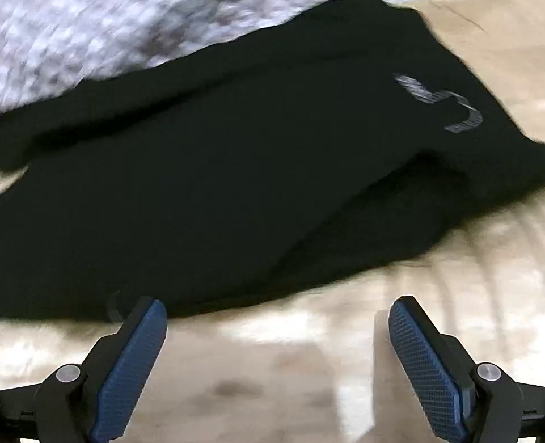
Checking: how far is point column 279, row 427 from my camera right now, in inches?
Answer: 4.0 inches
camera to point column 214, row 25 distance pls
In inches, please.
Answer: 15.8 inches
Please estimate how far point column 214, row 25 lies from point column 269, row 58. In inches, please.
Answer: 7.4 inches
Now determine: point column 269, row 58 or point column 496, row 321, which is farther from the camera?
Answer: point column 269, row 58
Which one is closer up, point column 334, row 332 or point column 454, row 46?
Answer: point column 334, row 332
